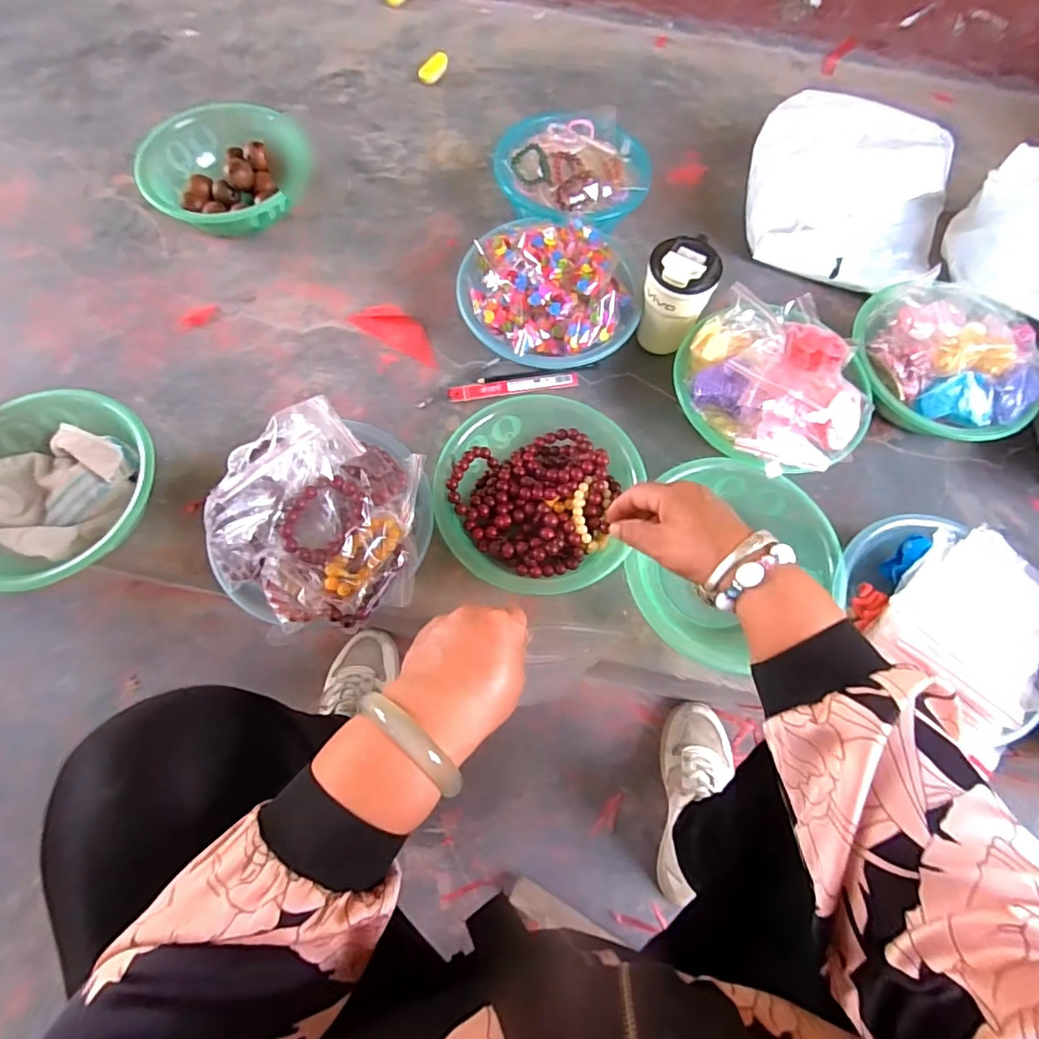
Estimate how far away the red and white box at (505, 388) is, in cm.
71.5
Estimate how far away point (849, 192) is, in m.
0.767
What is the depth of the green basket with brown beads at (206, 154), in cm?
79.6
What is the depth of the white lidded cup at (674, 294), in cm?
69.3
